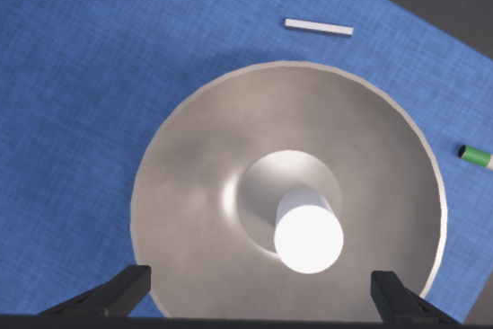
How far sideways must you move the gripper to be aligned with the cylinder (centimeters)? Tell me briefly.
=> Looks like 1.9 centimeters to the right.
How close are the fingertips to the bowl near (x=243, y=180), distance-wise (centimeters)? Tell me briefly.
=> It's 14.5 centimeters.
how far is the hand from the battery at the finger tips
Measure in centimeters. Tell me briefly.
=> About 20.5 centimeters.
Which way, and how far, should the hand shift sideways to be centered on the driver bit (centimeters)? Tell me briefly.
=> From here, 2.9 centimeters to the right.
